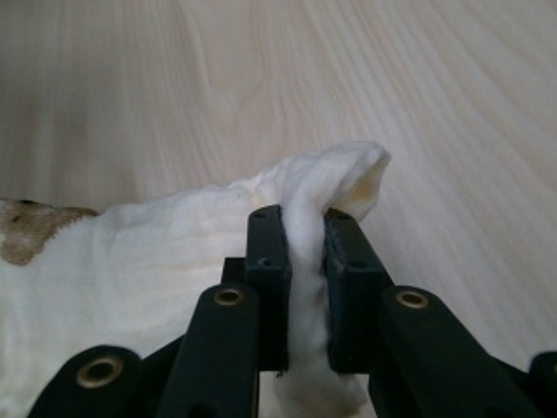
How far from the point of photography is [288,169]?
0.361 ft

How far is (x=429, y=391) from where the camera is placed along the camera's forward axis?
0.168 ft

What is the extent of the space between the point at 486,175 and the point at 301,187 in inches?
3.61

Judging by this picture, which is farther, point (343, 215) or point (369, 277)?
point (343, 215)

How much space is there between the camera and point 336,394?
8.2cm

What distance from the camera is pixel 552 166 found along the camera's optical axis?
0.500 ft

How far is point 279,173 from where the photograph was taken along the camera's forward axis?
0.11 meters

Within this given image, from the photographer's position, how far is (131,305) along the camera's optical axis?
93 millimetres

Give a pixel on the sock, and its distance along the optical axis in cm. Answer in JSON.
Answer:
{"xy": [67, 286], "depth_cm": 9.5}

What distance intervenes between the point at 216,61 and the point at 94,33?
0.262 ft

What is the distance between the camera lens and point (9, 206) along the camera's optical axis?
4.21 inches

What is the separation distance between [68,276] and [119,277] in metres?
0.01

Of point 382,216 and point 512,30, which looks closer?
point 382,216

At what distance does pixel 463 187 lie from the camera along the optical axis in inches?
5.96

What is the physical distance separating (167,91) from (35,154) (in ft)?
0.23

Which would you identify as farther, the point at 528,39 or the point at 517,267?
the point at 528,39

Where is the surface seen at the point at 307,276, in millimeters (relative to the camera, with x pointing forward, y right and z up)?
(90, 7, -16)

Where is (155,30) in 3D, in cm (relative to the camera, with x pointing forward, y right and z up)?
(20.7, -6.9, 10.0)
